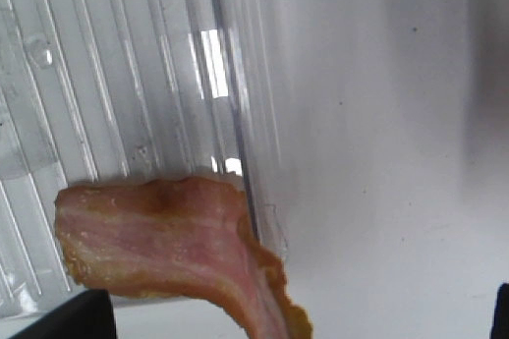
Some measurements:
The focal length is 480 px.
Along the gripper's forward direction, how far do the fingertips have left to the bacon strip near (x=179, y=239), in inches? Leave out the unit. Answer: 2.0
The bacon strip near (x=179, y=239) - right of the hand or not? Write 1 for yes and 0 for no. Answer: 0
